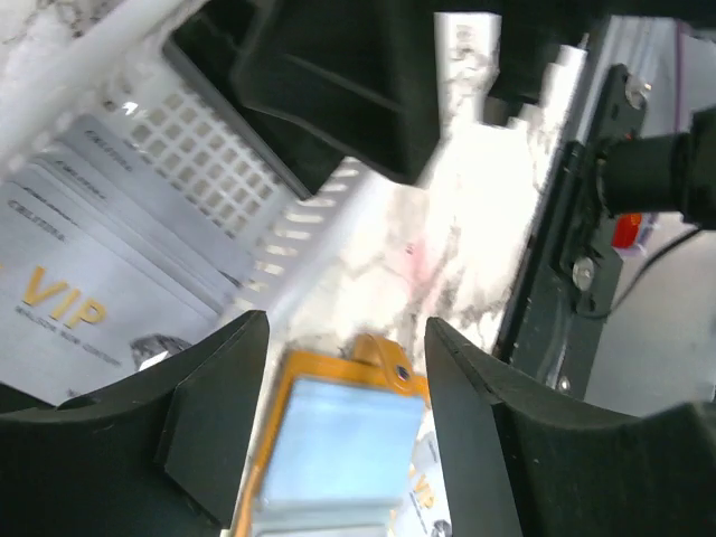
Query: distance camera the point at 455,488
(Unit: mm) Tell me briefly.
Result: Roughly 97 millimetres from the viewpoint.
Query: How far off is the point at 168,424 from whoever took this picture? (Unit: mm) Tell me briefly.
Result: The point at 168,424 sits about 75 millimetres away.
Query: Am I right that the point at 341,128 is closer to the camera than the point at 433,25, or not?
Result: No
Query: State how much farther from the camera the point at 68,66 is than the point at 91,406. (Unit: mm) Tell me briefly.
Result: 86 millimetres more distance.
Query: How far into the scene is the point at 346,406, counting from the camera? (Unit: mm) Tell me briefly.
Result: The depth is 230 millimetres.
